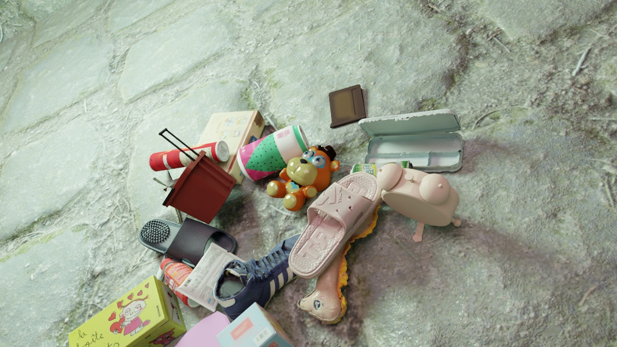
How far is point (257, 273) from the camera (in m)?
0.820
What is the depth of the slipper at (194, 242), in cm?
100.5
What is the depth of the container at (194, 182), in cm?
101.0
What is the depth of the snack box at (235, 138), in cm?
116.7
